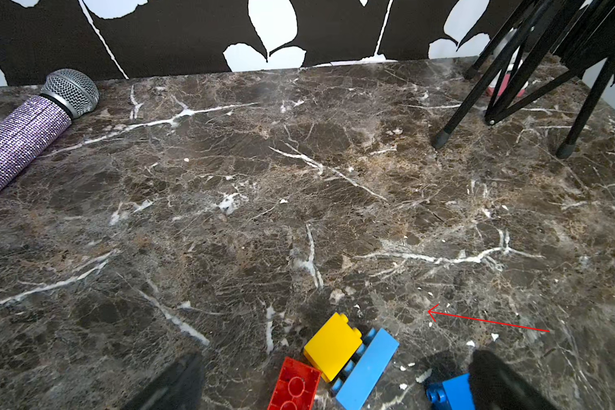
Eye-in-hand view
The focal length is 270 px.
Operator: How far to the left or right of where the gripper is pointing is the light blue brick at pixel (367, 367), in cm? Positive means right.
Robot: 2.8
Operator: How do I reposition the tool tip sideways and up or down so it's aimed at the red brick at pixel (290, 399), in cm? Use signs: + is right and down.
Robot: -3.2, 13.2
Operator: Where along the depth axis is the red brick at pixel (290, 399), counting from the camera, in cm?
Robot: 21.3
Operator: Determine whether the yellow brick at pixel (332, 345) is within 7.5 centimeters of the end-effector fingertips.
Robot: no
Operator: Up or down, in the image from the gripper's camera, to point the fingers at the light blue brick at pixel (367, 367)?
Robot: down
